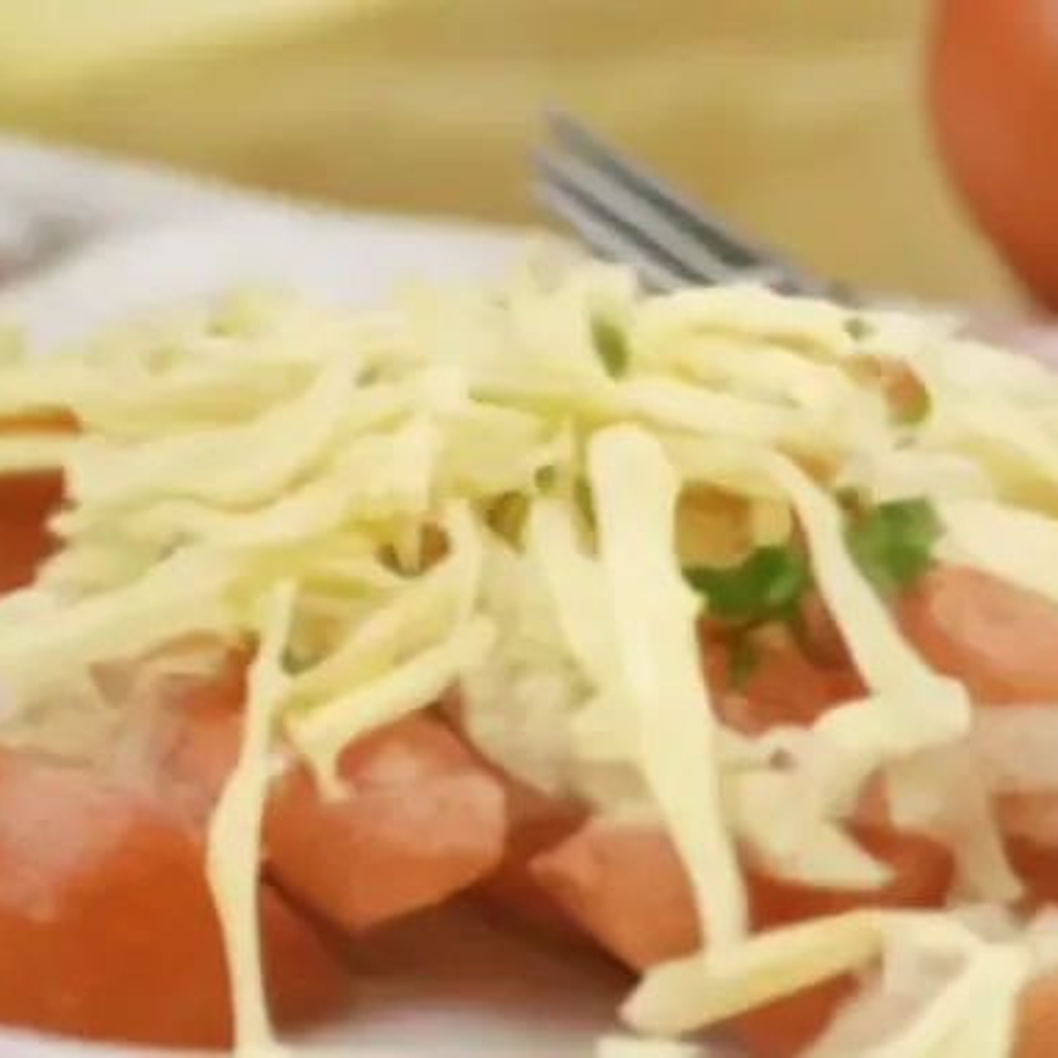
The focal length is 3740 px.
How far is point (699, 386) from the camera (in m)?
0.30
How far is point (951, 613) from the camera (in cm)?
27.6
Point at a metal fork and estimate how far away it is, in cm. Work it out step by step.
Pixel: (652, 220)
Edges: (533, 156), (854, 300)
Apparent size = √((854 - 533)² + (300 - 156)²) = 352 px
Physical size ≈ 3.8 cm
Depth = focal length · physical size / apparent size = 3740 · 3.8 / 352 = 40.4 cm
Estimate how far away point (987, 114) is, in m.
0.42
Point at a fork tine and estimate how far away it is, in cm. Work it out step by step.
Pixel: (657, 195)
Edges: (547, 117), (763, 267)
Apparent size = √((763 - 547)² + (267 - 117)²) = 263 px
Physical size ≈ 2.8 cm
Depth = focal length · physical size / apparent size = 3740 · 2.8 / 263 = 39.8 cm
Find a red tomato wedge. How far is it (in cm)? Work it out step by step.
Pixel: (361, 832)
Edges: (156, 740), (499, 862)
Apparent size = √((499 - 156)² + (862 - 740)²) = 364 px
Physical size ≈ 2.6 cm
Depth = focal length · physical size / apparent size = 3740 · 2.6 / 364 = 26.7 cm
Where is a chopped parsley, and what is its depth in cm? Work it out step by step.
Pixel: (754, 599)
Edges: (729, 688), (787, 547)
Apparent size = √((787 - 729)² + (688 - 547)²) = 152 px
Physical size ≈ 1.1 cm
Depth = focal length · physical size / apparent size = 3740 · 1.1 / 152 = 27.1 cm
